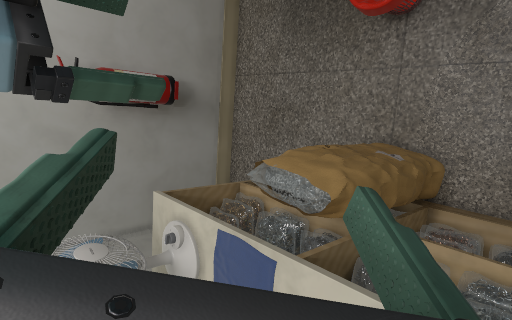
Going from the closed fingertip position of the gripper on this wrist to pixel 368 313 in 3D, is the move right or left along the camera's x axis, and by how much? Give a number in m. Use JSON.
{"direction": "right", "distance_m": 0.031}

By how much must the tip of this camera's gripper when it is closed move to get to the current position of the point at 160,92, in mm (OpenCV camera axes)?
(-75, -67, 130)

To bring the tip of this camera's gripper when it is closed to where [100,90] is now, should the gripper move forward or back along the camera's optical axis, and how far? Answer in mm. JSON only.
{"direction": "forward", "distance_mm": 95}

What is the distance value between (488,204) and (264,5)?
1474 millimetres

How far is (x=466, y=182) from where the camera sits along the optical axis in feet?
3.85

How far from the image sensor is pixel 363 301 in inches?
22.28

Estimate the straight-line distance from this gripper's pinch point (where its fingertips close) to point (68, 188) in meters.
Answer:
0.07

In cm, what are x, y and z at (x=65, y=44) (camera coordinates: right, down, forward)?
(-83.5, -50.6, 143.3)

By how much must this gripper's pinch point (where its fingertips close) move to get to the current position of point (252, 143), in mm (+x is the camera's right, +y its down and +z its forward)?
(-13, -109, 1845)

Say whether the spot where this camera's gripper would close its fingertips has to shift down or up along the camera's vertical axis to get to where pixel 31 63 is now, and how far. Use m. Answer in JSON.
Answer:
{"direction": "up", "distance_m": 0.076}

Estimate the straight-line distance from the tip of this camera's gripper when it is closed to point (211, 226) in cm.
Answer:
76.8

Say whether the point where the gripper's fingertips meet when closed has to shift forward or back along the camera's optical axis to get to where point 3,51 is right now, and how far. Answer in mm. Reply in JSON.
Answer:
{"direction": "forward", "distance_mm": 54}

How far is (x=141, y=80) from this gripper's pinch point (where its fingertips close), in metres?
0.16

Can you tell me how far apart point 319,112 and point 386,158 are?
0.61 m

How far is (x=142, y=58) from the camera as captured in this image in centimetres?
167.1

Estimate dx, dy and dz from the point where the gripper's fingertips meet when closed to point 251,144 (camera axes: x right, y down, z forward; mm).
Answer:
(-20, -104, 1853)

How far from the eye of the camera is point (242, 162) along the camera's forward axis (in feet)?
6.81

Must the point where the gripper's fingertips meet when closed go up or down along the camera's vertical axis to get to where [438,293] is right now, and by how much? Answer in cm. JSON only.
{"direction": "down", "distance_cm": 3.2}

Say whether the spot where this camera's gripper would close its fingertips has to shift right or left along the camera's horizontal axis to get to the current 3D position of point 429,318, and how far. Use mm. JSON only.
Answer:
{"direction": "right", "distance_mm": 45}
